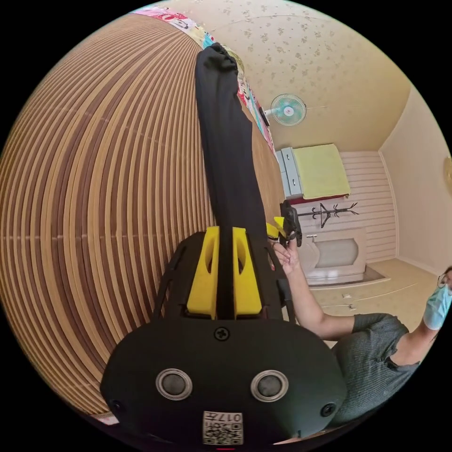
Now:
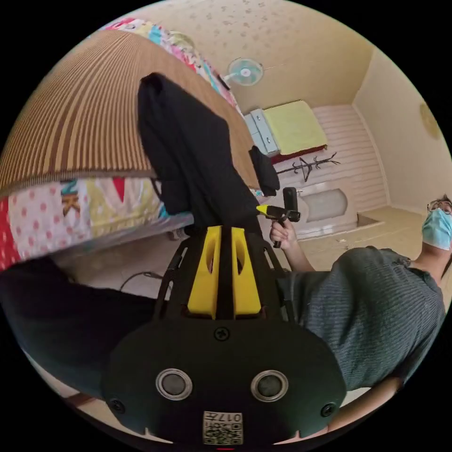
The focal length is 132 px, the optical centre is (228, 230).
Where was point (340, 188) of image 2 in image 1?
[354, 238]
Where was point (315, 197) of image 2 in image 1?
[328, 244]
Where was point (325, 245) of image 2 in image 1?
[329, 299]
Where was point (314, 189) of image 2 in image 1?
[328, 236]
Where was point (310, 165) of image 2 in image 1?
[329, 212]
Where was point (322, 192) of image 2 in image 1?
[335, 240]
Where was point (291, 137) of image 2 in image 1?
[315, 182]
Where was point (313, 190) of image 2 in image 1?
[327, 237]
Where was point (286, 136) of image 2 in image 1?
[311, 180]
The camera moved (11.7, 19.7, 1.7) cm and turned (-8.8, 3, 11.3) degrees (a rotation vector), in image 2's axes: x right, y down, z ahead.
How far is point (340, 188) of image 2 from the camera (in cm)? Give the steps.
Match in image 1: (354, 238)
Lens distortion: too large to triangulate
Depth ≈ 191.4 cm
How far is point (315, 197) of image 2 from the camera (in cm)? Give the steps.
Match in image 1: (328, 244)
Lens distortion: too large to triangulate
Depth ≈ 216.4 cm
